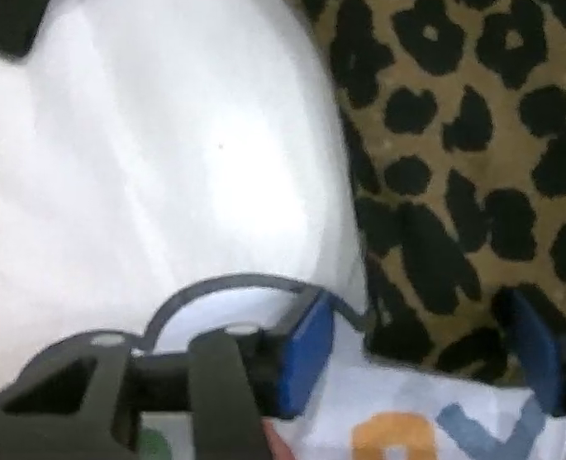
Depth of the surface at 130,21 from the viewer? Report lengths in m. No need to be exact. 0.19
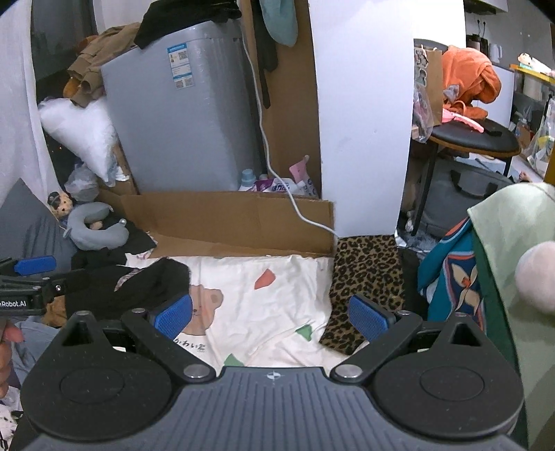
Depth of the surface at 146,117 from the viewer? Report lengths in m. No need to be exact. 0.79
